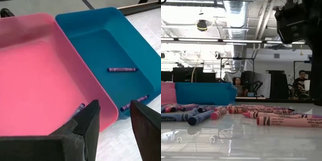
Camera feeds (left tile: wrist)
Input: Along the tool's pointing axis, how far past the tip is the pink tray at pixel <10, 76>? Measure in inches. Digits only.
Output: 6.1
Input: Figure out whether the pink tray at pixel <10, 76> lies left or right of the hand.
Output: left
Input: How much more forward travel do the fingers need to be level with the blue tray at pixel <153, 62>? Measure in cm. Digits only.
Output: 27.3
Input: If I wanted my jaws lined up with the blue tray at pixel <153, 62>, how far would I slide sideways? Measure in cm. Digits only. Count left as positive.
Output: -12.4
